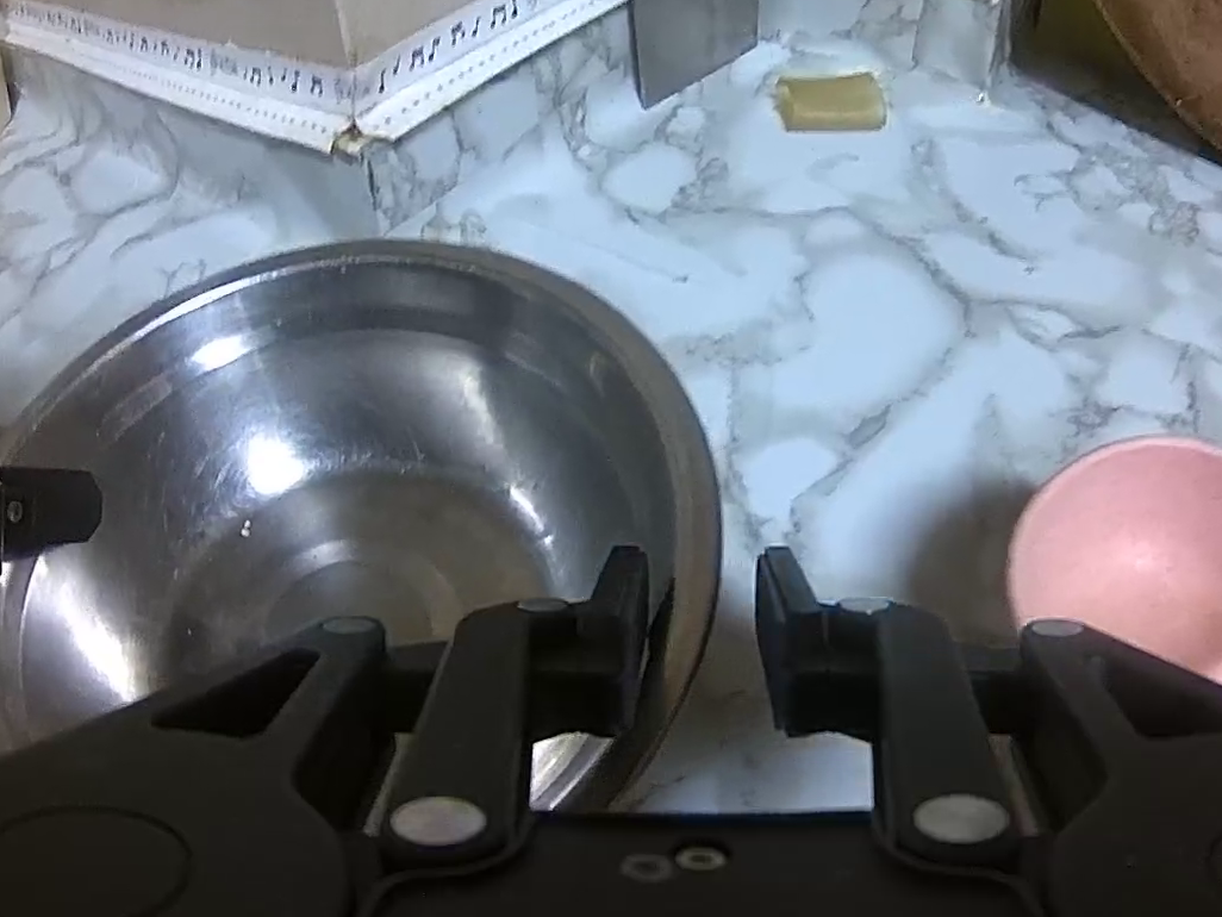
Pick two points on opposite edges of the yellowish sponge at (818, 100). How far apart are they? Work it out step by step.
Actual span ~ 4.9 cm
Edge pixels: (773, 100), (886, 100)
Span in pixels = 886 - 773 = 113 px
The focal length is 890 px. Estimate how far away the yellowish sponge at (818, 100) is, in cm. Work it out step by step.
Depth = focal length * actual span / span in pixels = 890 * 4.9 / 113 = 38.6 cm
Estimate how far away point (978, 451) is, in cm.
24.9
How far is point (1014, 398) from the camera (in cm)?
26.3
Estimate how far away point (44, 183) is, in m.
0.37
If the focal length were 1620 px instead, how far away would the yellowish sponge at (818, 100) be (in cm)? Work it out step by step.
Depth = focal length * actual span / span in pixels = 1620 * 4.9 / 113 = 70.2 cm
